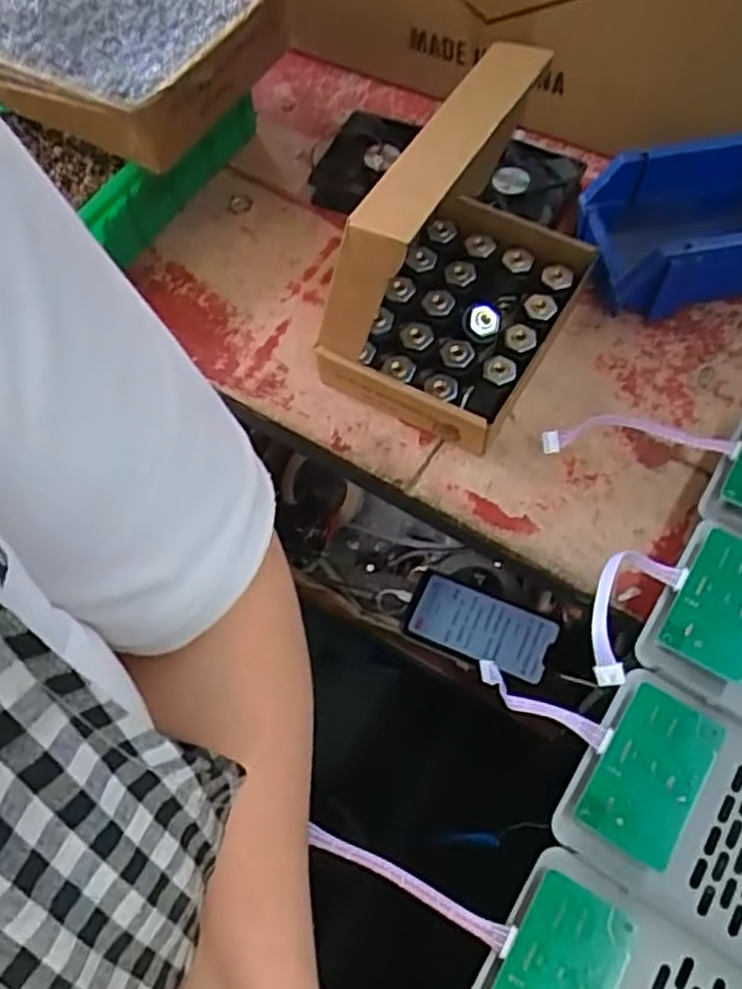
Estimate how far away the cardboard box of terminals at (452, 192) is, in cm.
47.0
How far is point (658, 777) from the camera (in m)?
0.364
